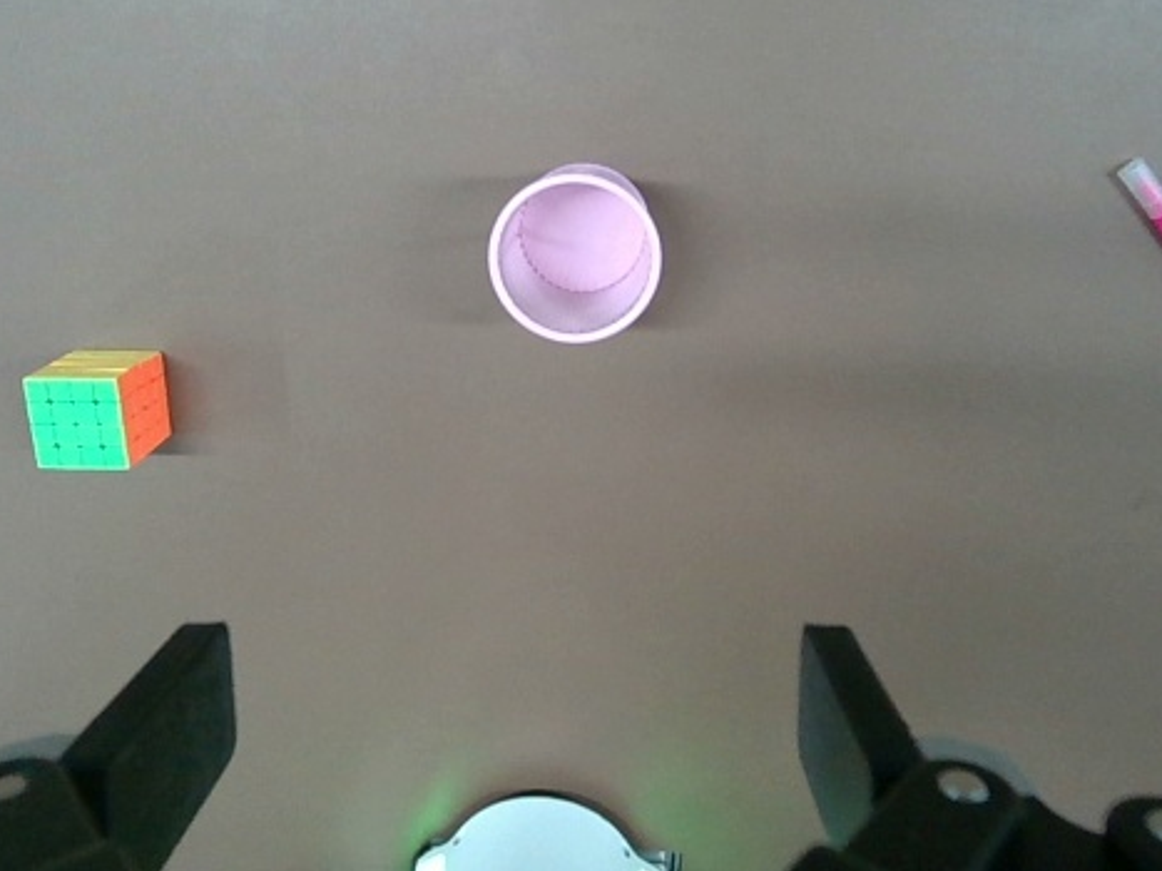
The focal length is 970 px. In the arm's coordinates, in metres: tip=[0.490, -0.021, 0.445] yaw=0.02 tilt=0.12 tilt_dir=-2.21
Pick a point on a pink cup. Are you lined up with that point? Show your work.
Pink cup: at (576, 255)
Spot straight below the gripper: (610, 309)
Offset right in the picture ≈ -0.024 m
Offset up in the picture ≈ 0.022 m
Picture right, in the arm's axes = (cos(yaw), sin(yaw)) = (cos(0.02), sin(0.02)) = (1.000, 0.020)
Picture up, in the arm's axes = (-sin(yaw), cos(yaw)) = (-0.020, 1.000)
Move = offset right × picture right + offset up × picture up = -0.024 × (1.000, 0.020) + 0.022 × (-0.020, 1.000) = (-0.024, 0.022) m
Goal = tip + move = (0.490, -0.021) + (-0.024, 0.022) = (0.466, 0.001) m
Length of the move = √((-0.024)² + 0.022²) = 0.033 m
Lined up (within 0.02 m)? 0.033 ≥ 0.02, so no
